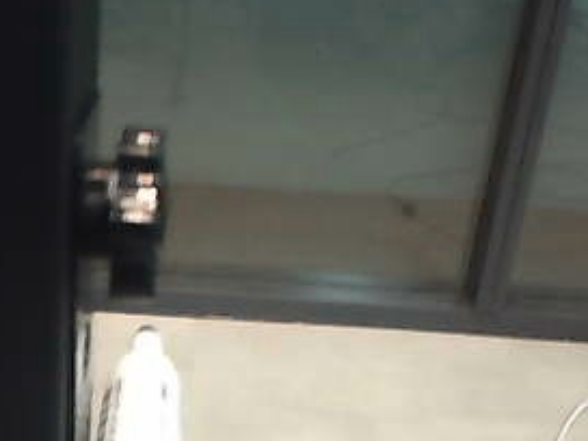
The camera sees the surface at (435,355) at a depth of 1.904 m.
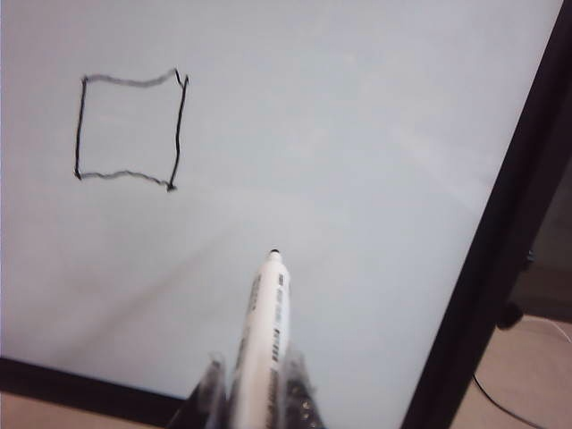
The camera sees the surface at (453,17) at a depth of 0.267 m.
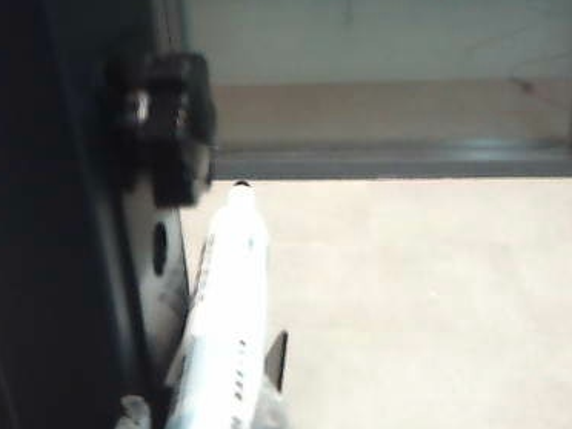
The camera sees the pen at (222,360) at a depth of 0.115 m.
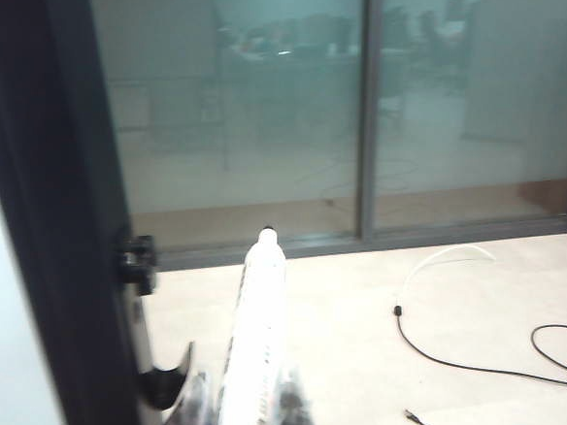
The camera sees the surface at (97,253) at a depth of 0.146 m.
